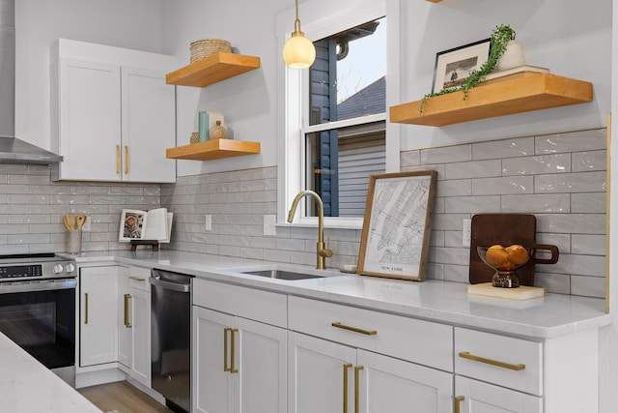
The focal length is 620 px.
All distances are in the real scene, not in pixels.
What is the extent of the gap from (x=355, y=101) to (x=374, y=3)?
527 mm

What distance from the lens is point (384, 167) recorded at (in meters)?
3.15

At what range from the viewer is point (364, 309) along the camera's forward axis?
219 cm

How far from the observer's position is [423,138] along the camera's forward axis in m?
2.79

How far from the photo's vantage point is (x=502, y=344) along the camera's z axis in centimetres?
172

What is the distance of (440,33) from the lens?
8.88 ft

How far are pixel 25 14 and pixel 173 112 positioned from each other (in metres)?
1.26

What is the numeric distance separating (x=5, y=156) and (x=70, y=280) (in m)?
0.93

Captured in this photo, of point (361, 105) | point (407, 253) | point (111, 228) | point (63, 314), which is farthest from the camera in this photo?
point (111, 228)

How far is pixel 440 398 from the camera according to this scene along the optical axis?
6.21 feet

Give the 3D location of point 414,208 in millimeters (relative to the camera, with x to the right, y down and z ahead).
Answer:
(471, 9, 2744)

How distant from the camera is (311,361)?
8.05 feet

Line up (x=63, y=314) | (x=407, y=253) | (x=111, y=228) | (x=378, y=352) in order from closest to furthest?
(x=378, y=352) → (x=407, y=253) → (x=63, y=314) → (x=111, y=228)

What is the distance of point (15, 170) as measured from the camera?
4.49 m

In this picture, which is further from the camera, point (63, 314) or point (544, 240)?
point (63, 314)

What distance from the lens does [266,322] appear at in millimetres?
2734

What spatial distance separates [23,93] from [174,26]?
4.14ft

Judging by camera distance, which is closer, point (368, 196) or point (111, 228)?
point (368, 196)

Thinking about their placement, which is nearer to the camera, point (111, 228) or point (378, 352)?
point (378, 352)

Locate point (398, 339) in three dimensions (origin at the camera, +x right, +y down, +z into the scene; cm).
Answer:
(30, 44, 205)

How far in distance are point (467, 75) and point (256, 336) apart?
1.46 meters

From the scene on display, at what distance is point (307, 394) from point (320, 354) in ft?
0.64

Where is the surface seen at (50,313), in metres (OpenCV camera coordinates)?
(-1.66, 0.69, 3.96)
